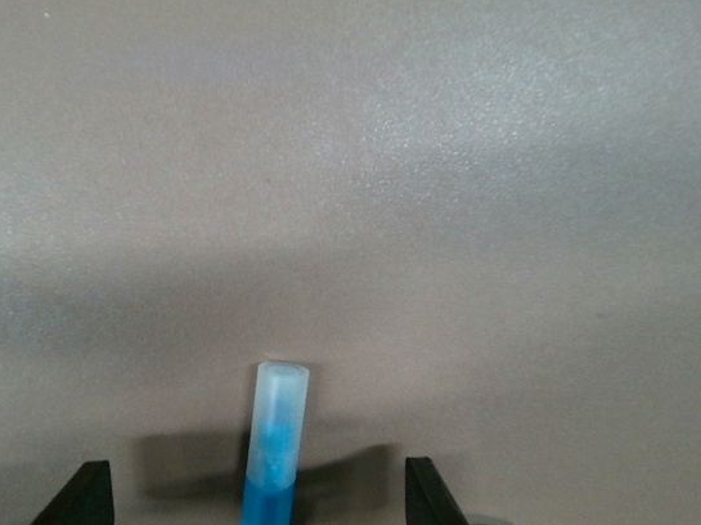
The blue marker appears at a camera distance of 15 cm.
